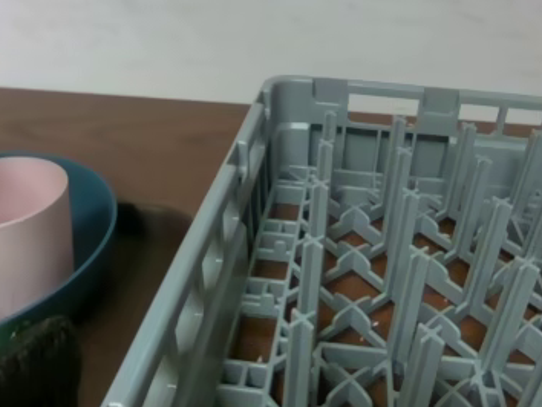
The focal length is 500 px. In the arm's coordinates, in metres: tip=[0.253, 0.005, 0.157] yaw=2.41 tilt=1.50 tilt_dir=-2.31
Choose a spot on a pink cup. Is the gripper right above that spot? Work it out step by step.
Pink cup: at (16, 262)
Where the gripper would land: below the picture
Error right in the picture: about -0.149 m
Error up in the picture: about 0.135 m
Picture right, in the arm's axes = (cos(yaw), sin(yaw)) = (cos(2.41), sin(2.41)) = (-0.744, 0.668)
Picture up, in the arm's axes = (-sin(yaw), cos(yaw)) = (-0.668, -0.744)
Move = error right * picture right + error up * picture up = -0.149 * (-0.744, 0.668) + 0.135 * (-0.668, -0.744) = (0.021, -0.200) m
Target = tip + move = (0.253, 0.005) + (0.021, -0.200) = (0.274, -0.195) m
Distance to move = sqrt(0.021^2 + (-0.200)^2) = 0.201 m
Lined up (within 0.02 m)? 0.201 >= 0.02, so no
